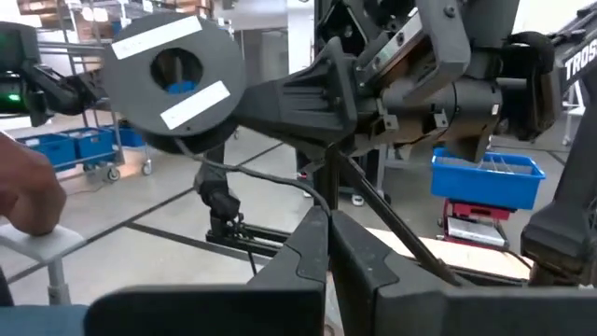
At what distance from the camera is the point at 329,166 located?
1.653 ft

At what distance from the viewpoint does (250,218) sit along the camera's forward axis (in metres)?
2.343

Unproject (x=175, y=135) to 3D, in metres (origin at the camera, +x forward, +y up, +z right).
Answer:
(0.138, 0.015, -0.057)

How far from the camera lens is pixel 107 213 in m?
2.462

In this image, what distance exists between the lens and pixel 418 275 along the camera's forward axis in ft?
0.202

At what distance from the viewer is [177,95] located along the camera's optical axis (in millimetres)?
142

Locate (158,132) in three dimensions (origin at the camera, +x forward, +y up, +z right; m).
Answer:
(0.135, 0.017, -0.064)

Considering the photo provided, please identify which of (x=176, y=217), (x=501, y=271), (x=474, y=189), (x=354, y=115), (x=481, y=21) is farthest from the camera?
(x=176, y=217)

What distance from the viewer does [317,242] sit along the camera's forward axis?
0.077 metres

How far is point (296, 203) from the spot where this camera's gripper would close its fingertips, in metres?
2.472

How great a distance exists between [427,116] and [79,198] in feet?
10.866

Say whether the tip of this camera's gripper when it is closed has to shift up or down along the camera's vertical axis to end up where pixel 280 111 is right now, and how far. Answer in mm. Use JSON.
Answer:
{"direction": "up", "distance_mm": 52}

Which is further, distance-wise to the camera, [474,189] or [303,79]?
[474,189]

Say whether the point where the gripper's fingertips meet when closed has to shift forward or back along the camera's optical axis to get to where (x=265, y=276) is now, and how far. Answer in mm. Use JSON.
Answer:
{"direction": "back", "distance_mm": 49}

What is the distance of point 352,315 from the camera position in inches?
2.94

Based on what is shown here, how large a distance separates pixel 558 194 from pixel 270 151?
3.668m

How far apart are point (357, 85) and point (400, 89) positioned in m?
0.025

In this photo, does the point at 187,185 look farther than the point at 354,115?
Yes

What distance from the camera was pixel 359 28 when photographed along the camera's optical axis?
204mm

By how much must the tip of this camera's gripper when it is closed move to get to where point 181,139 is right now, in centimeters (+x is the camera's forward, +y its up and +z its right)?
(3.4, 3.3, -6.7)

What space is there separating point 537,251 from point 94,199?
126.31 inches

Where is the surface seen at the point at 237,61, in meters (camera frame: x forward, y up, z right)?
(0.152, 0.055, -0.032)

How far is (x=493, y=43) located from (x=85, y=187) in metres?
3.584

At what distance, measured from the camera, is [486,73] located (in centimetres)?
22.1

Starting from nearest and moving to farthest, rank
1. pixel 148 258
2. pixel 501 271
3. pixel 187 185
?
pixel 501 271 → pixel 148 258 → pixel 187 185

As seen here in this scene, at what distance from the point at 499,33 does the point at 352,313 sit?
0.222 m

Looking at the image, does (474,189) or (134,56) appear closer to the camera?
(134,56)
